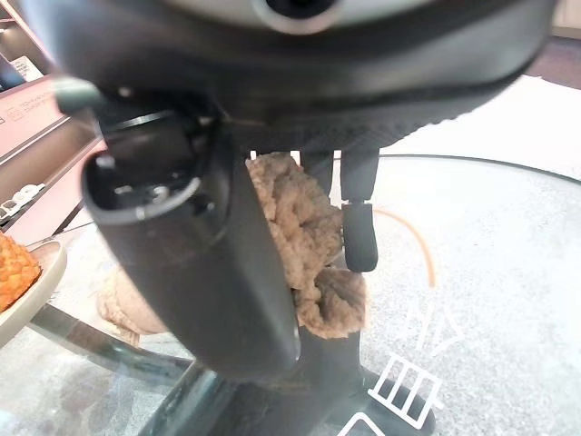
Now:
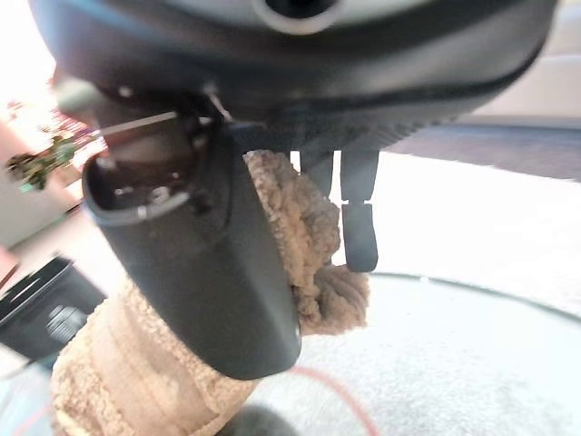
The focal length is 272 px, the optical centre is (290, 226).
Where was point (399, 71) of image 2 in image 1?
on the gripper
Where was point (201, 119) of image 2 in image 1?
on the gripper
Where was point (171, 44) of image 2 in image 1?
on the gripper
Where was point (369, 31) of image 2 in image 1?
on the gripper
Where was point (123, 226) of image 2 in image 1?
on the gripper
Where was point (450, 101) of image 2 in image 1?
on the gripper
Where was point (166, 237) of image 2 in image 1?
on the gripper
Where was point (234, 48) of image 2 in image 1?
on the gripper
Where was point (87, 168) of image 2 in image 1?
on the gripper
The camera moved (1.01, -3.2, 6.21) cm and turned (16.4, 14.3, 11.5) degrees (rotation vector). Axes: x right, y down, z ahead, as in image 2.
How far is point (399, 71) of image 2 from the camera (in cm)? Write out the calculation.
Match in image 1: it moves with the camera, so can't triangulate
Depth by eye ≈ 4.6 cm
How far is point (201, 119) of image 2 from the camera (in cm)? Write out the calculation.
Match in image 1: it moves with the camera, so can't triangulate
Depth by eye ≈ 5.2 cm
